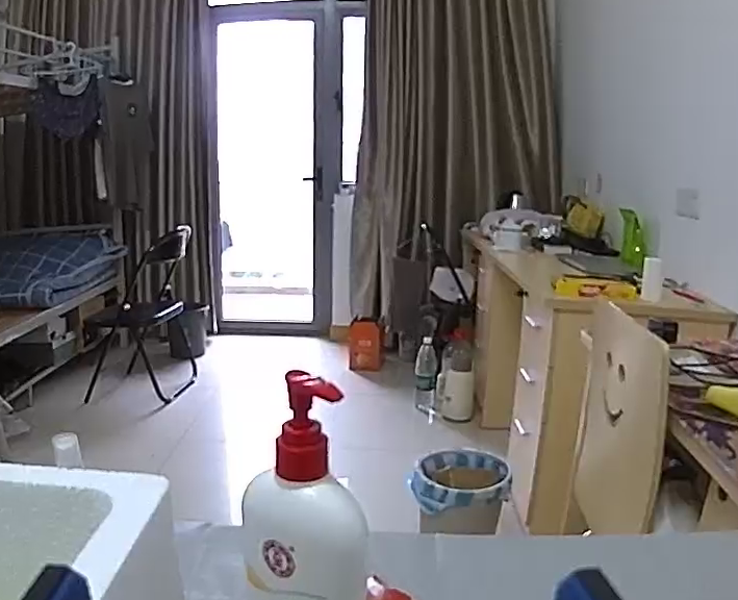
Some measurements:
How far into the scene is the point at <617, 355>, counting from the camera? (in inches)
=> Depth: 38.1 inches.
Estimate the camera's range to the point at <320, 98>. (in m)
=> Roughly 3.637 metres from the viewpoint.
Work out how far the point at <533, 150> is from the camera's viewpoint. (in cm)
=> Maybe 345.0 centimetres.
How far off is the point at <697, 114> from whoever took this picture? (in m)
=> Around 1.798 metres.
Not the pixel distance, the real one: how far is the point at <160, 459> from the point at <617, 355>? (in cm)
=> That's roughly 172.9 centimetres.
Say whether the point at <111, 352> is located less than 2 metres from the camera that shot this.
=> No
